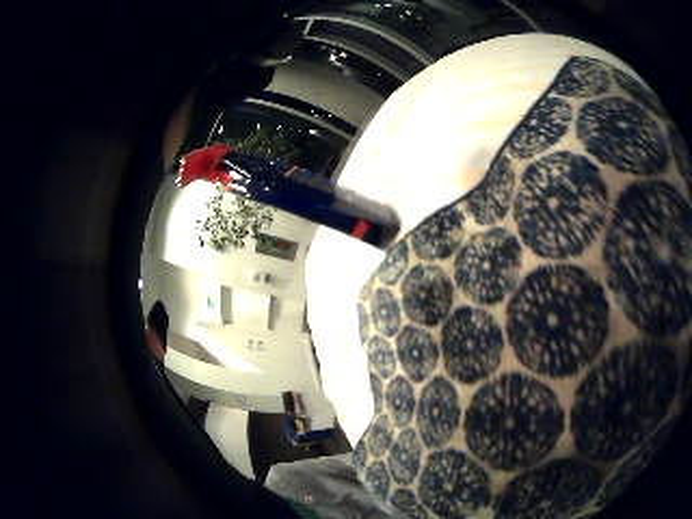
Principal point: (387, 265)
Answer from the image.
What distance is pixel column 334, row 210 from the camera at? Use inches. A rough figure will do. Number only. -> 5
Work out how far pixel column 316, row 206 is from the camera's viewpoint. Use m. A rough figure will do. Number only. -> 0.12
